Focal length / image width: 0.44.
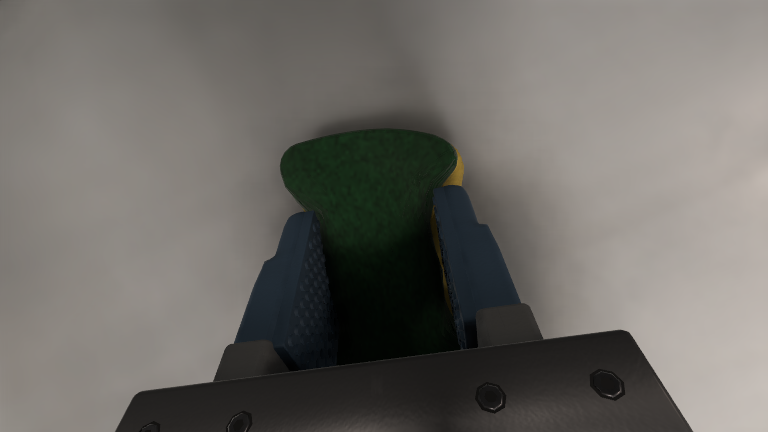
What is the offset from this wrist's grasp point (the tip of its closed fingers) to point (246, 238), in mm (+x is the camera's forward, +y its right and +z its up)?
(22, -60, -1)

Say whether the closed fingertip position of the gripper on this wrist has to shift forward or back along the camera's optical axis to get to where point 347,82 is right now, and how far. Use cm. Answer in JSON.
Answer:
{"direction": "forward", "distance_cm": 1.9}

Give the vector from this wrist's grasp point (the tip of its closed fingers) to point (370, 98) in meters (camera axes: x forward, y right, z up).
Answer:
(0.017, -0.006, 0.058)

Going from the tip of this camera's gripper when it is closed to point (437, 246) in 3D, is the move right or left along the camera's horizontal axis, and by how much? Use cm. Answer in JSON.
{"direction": "right", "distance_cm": 2.1}

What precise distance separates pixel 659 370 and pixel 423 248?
0.105m

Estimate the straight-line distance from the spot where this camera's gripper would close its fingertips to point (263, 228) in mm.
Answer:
56

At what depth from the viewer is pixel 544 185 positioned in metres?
0.140

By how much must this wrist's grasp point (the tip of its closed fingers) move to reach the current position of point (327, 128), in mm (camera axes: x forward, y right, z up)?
(19, -24, 46)

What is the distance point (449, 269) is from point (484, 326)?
2.4 cm

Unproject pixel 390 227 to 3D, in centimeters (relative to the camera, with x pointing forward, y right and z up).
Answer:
(11.4, 0.2, -0.4)

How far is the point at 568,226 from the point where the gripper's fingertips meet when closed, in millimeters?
73

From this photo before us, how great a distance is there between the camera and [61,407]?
0.529 feet

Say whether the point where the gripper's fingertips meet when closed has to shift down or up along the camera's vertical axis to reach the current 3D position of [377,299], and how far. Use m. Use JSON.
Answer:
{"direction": "down", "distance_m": 0.018}

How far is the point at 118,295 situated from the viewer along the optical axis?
0.523 ft

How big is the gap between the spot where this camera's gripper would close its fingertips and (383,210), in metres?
0.019

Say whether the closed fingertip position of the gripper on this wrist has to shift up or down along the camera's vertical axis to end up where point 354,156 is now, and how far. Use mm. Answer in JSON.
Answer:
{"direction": "up", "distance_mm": 28}

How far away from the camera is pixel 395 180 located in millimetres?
115

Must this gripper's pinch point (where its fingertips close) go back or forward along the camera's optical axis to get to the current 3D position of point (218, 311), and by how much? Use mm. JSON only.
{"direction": "forward", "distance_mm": 23}

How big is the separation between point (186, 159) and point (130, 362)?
9.4cm

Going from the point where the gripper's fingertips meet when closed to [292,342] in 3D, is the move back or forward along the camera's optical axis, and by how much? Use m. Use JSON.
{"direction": "back", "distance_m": 0.047}
